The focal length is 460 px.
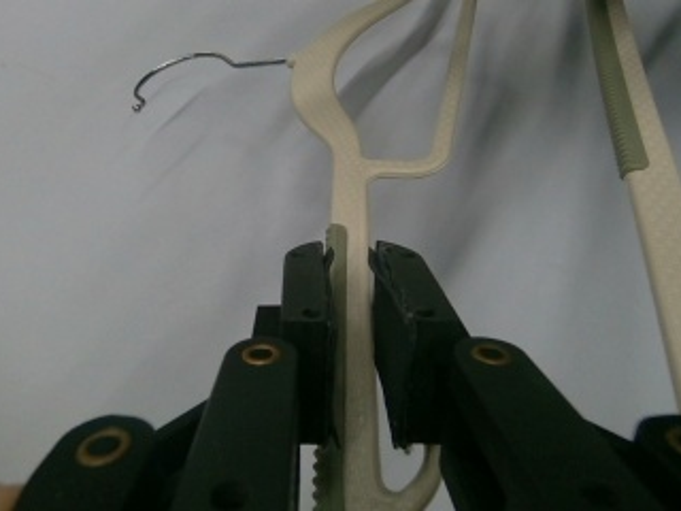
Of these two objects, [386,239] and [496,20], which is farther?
[496,20]

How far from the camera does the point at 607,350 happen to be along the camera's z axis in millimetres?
174

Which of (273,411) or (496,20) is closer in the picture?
(273,411)

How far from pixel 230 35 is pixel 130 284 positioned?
0.163m

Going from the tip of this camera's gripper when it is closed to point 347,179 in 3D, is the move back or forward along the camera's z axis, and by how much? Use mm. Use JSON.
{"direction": "forward", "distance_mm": 24}

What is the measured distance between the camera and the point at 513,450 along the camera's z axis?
0.180 feet

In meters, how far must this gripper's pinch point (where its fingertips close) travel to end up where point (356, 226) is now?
0.017

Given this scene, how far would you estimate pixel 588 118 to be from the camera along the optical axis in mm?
223

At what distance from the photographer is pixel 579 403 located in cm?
16.6

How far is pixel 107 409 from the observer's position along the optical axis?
0.171m

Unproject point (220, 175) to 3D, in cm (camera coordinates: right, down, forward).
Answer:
(-5.9, -3.9, 22.1)

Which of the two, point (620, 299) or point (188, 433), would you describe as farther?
point (620, 299)

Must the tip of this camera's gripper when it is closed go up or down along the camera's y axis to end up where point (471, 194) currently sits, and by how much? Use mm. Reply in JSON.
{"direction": "up", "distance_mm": 34}

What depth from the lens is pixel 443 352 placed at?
0.259 feet

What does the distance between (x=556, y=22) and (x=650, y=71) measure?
0.053 m

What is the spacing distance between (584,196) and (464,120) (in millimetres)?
64

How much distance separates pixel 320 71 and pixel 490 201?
0.091 metres

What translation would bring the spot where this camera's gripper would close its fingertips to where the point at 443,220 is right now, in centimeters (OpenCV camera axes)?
(4.4, -2.3, 8.8)

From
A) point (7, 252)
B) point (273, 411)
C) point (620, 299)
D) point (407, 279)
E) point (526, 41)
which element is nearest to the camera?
point (273, 411)

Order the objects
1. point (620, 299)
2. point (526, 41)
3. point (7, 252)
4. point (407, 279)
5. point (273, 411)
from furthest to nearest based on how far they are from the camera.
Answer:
point (526, 41) > point (7, 252) > point (620, 299) > point (407, 279) > point (273, 411)

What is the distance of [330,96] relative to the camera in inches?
6.64

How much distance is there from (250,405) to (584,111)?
8.83 inches

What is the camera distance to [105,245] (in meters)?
0.206

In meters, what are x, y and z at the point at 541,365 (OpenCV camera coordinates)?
(0.072, 0.040, 0.173)

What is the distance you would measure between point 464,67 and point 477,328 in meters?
0.123

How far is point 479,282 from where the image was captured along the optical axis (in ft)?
0.619

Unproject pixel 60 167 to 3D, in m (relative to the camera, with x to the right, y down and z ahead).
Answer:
(-0.147, -0.046, 0.230)
